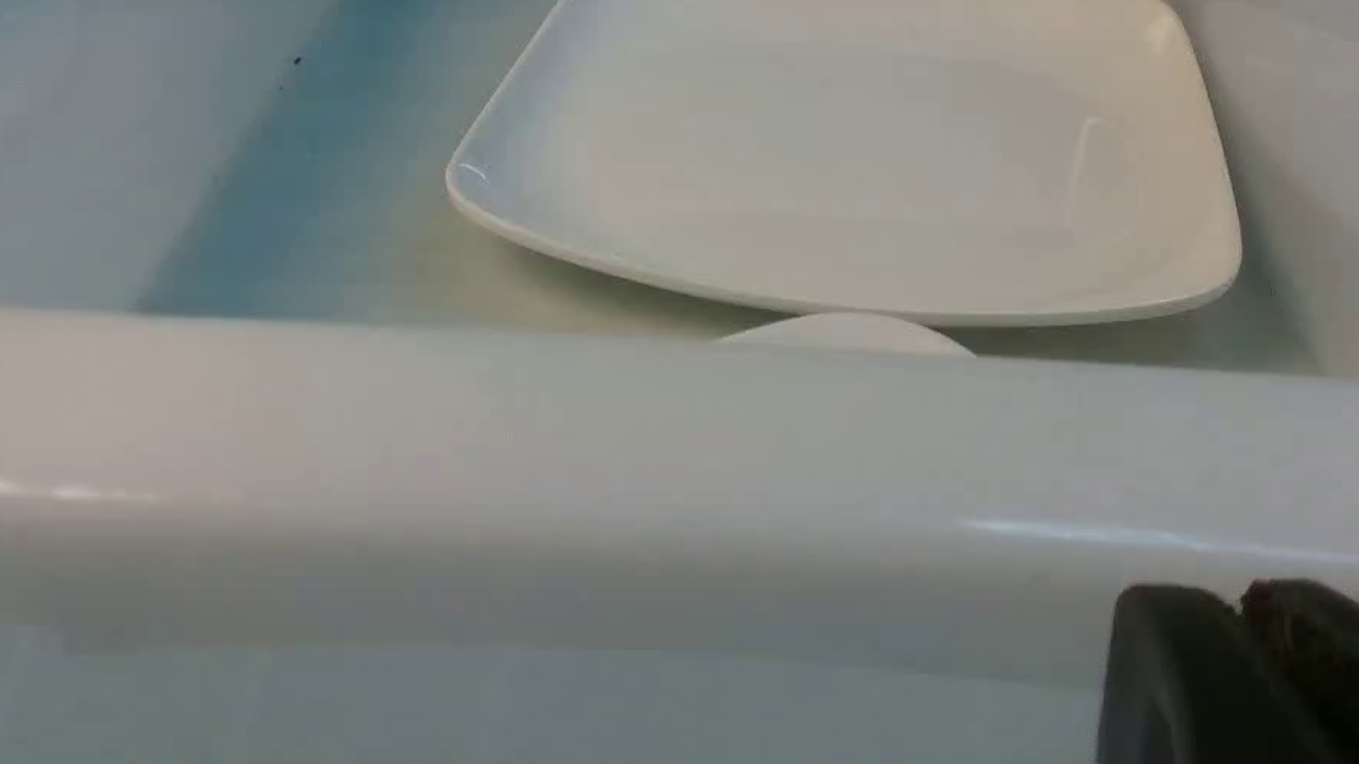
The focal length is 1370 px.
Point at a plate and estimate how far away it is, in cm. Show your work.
Pixel: (782, 140)
Endpoints: (482, 111), (1225, 172)
Size in pixels = √((1225 - 482)² + (172 - 111)²) = 745 px
Real size ≈ 23.1 cm
Distance = focal length · real size / size in pixels = 1370 · 23.1 / 745 = 42.5 cm
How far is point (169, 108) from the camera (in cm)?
42.6
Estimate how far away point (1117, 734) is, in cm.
11.3
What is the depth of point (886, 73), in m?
0.494
